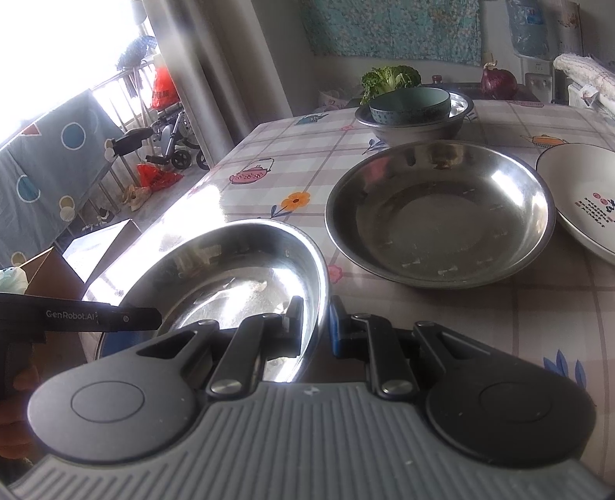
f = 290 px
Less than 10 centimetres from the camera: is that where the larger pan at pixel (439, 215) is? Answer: No
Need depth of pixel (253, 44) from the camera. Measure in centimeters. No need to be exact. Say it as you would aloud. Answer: One hundred forty centimetres
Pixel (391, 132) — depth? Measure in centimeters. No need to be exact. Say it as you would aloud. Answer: Thirty-two centimetres
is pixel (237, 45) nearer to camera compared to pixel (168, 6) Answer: No
